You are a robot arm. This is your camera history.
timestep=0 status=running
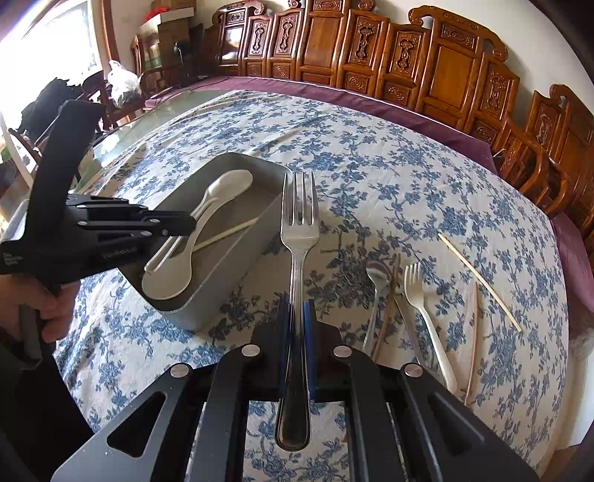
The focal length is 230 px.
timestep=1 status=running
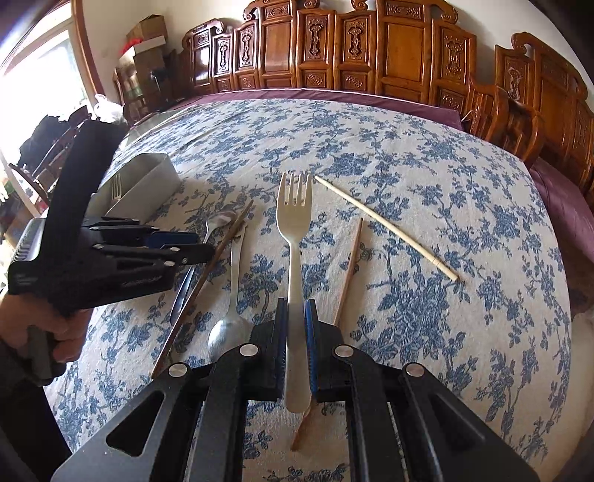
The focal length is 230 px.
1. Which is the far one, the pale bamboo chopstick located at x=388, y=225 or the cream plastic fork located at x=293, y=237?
The pale bamboo chopstick
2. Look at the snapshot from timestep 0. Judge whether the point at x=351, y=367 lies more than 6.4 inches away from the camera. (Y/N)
N
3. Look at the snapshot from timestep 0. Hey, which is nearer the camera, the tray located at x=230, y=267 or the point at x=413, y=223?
The tray located at x=230, y=267
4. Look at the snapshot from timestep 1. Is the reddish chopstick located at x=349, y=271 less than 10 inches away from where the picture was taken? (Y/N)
Y
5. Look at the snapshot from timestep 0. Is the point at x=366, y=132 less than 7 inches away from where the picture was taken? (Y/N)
N
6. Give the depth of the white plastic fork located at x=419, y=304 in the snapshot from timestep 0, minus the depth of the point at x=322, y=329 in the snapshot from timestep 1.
4.9 inches
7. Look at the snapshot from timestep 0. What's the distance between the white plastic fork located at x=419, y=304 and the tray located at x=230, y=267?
7.7 inches
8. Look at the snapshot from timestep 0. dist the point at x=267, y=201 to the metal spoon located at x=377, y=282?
6.7 inches
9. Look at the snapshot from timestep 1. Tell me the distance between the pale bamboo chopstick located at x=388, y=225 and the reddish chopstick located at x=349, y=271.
2.6 inches
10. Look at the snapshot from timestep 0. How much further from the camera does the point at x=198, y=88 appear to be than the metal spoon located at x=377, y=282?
32.7 inches
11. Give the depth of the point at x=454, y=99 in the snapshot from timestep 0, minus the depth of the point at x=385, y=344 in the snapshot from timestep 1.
21.7 inches
